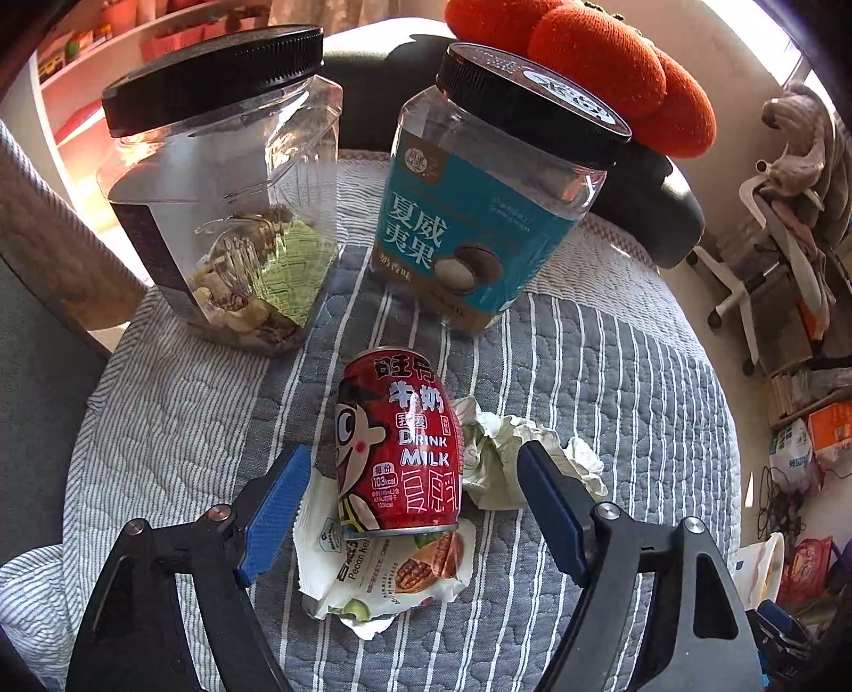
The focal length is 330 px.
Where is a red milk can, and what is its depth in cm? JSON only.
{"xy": [396, 447], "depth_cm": 12.3}
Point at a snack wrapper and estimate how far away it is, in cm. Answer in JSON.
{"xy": [384, 574], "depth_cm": 13.5}
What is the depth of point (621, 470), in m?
0.20
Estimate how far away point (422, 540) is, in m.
0.15
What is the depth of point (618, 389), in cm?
22.4
